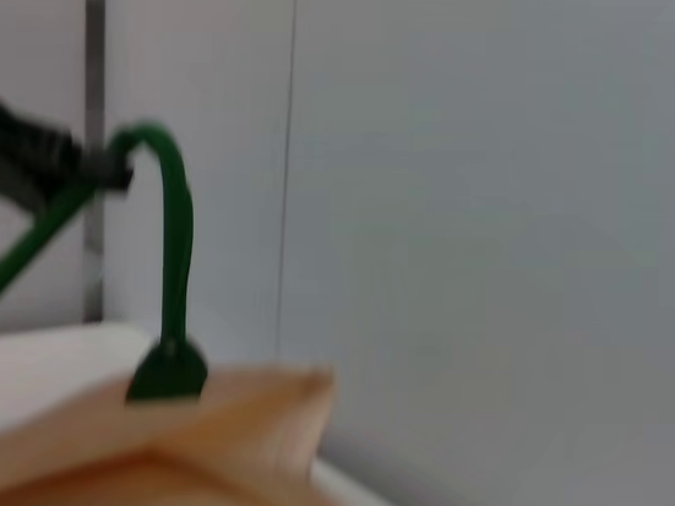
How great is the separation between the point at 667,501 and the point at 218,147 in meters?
0.50

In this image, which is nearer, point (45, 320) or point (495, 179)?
point (495, 179)

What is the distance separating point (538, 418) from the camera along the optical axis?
463mm

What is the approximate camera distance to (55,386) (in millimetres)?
696

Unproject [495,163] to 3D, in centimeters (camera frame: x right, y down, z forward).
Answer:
(10.1, -5.7, 47.4)

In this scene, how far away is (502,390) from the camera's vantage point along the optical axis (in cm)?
48.2

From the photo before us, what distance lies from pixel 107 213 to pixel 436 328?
55.6 cm

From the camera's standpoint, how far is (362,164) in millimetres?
569

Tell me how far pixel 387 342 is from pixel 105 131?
54.5 centimetres

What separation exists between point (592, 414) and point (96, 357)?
0.53 meters

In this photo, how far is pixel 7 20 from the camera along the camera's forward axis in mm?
847

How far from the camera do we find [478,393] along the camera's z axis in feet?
1.63

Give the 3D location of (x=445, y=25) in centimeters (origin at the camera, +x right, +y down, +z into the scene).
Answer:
(7.2, -15.2, 49.7)

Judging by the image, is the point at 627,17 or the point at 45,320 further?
the point at 45,320

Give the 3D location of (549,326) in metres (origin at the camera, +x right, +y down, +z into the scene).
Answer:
(0.129, 0.045, 0.452)

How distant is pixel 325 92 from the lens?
59.5 centimetres

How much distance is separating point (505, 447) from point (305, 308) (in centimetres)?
21.9

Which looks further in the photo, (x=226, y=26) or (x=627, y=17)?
(x=226, y=26)

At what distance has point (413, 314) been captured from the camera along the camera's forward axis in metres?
0.54

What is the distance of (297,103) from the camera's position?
0.62m

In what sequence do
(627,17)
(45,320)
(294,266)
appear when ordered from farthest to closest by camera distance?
(45,320), (294,266), (627,17)

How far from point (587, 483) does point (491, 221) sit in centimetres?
16.8

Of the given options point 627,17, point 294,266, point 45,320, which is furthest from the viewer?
point 45,320
